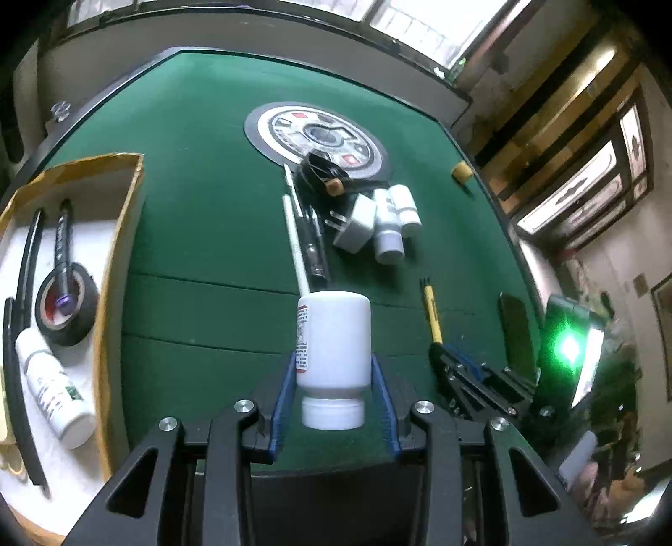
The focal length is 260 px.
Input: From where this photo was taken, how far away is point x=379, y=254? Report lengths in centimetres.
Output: Approx. 23.9cm.
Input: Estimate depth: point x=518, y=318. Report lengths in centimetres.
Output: Approx. 31.1cm.
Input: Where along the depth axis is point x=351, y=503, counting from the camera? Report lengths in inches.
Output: Approx. 5.4in.
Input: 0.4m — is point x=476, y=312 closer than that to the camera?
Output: Yes.
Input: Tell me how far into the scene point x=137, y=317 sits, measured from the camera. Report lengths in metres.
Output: Approx. 0.147m.
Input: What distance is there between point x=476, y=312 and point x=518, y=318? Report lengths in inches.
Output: Approx. 3.9in.
